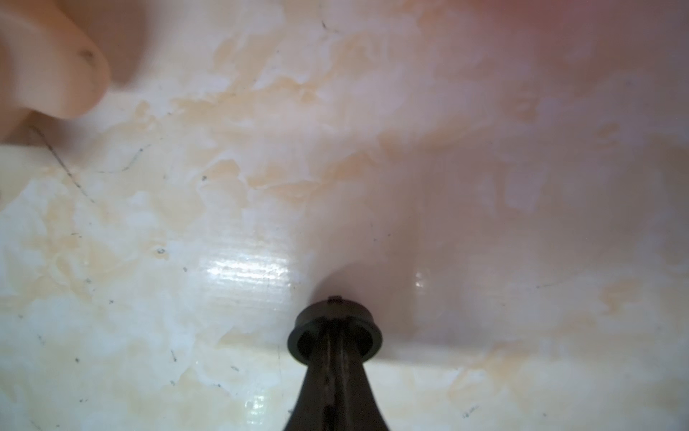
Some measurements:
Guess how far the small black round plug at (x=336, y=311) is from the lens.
Approximately 9.6 centimetres.
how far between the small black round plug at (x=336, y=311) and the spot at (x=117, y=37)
It comes to 12.6 centimetres.
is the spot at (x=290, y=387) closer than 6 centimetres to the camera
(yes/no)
no
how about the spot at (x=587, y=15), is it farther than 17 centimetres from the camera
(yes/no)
no
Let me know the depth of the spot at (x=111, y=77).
That's 9.0 centimetres.
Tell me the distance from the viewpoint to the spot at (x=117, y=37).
Looks like 8.8 centimetres.
